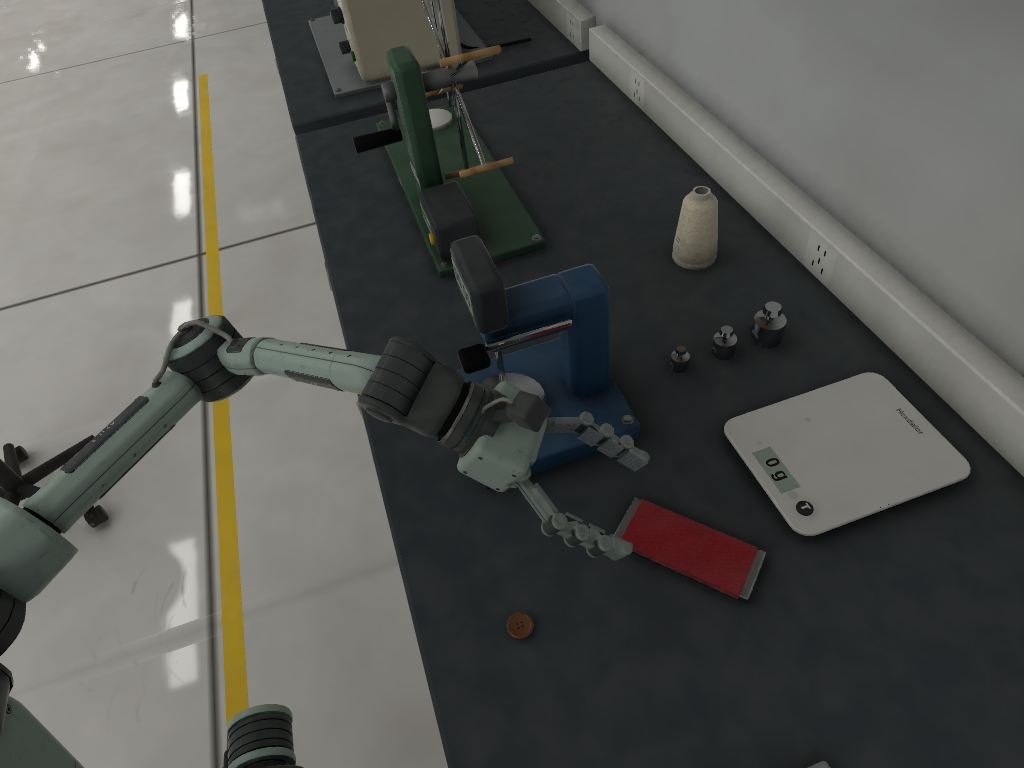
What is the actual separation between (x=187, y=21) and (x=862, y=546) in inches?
205.27

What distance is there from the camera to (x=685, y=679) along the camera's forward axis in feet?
2.16

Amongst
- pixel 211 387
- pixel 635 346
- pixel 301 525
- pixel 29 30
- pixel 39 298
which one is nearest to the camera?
pixel 211 387

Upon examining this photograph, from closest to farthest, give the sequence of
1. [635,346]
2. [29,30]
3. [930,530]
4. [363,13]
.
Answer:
[930,530] < [635,346] < [363,13] < [29,30]

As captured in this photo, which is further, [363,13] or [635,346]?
[363,13]

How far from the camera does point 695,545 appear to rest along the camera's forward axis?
73.6 cm

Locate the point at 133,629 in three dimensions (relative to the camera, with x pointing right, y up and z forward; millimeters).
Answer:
(-924, -599, 1688)

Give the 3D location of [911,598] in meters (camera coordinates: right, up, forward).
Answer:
(0.397, -0.213, 0.688)

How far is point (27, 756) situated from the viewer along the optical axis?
0.63 meters

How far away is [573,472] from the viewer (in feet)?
2.72

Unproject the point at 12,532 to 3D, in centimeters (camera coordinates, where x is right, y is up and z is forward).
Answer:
(-47.6, -14.1, 65.8)

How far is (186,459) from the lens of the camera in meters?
2.03

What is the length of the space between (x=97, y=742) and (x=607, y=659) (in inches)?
55.34

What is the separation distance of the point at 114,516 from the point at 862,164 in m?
1.98

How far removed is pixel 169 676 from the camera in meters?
1.60

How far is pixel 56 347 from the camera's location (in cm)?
243.8

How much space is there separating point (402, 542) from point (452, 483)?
93 millimetres

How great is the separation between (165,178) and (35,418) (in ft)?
4.66

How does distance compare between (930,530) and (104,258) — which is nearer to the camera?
(930,530)

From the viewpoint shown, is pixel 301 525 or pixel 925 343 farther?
pixel 301 525

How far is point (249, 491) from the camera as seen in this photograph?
1.93 metres

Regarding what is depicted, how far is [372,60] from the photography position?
155.0cm

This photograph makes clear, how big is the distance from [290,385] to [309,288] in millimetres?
478
